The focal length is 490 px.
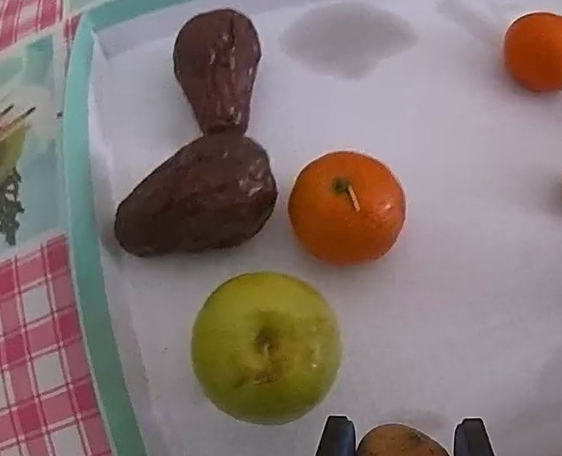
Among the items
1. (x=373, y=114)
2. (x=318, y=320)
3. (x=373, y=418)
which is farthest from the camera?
(x=373, y=114)

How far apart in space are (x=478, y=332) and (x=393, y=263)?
0.037 metres

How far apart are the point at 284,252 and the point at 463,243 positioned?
0.206 ft

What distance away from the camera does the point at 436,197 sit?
17.2 centimetres

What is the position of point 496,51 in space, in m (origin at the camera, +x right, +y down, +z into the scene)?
(0.095, -0.087, 0.204)

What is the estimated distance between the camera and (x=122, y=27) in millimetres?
201

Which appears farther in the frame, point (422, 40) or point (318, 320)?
point (422, 40)

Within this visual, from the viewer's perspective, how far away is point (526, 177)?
0.174m

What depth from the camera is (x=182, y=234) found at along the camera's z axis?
151mm

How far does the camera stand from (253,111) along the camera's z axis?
19.1 centimetres

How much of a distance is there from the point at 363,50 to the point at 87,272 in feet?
0.471

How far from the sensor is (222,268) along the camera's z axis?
0.165 meters

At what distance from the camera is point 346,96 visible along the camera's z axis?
0.632 ft

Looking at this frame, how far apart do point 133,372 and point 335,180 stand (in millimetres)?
86

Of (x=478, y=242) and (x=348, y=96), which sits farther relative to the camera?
(x=348, y=96)

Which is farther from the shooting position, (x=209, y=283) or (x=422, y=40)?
(x=422, y=40)

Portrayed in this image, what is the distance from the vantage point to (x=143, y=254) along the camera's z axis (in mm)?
160

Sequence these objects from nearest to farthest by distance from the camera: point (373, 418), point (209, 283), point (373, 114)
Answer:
point (373, 418)
point (209, 283)
point (373, 114)

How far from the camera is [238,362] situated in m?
0.104

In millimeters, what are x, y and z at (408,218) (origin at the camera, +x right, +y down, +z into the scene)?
(45, -4, 169)

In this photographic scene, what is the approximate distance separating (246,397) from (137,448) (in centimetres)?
4.6

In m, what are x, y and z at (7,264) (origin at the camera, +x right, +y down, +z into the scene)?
(-0.112, 0.010, 0.175)
